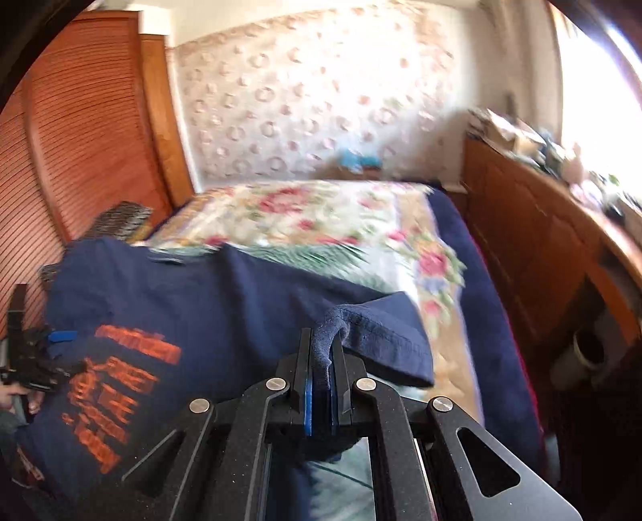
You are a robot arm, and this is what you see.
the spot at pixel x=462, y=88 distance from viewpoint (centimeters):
127
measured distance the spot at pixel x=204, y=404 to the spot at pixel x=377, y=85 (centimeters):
199
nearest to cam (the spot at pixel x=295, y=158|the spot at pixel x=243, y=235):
spot at pixel x=243, y=235
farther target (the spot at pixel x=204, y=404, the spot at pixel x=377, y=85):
spot at pixel x=377, y=85
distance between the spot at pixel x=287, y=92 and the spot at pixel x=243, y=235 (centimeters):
134
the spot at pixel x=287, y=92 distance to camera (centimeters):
152
